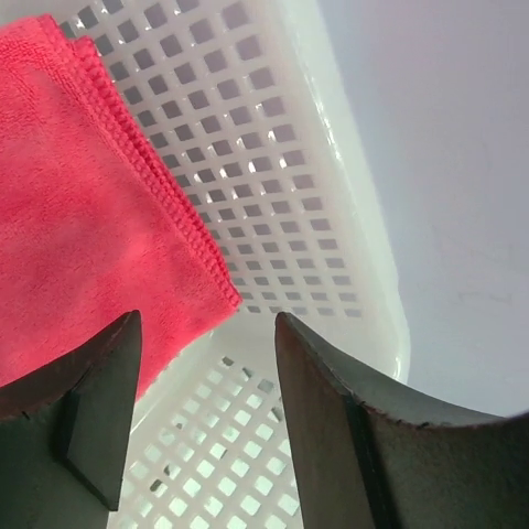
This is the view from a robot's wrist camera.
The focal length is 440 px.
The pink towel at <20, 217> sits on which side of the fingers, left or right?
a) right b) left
b
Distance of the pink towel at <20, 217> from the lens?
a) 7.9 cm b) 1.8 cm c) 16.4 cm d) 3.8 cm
c
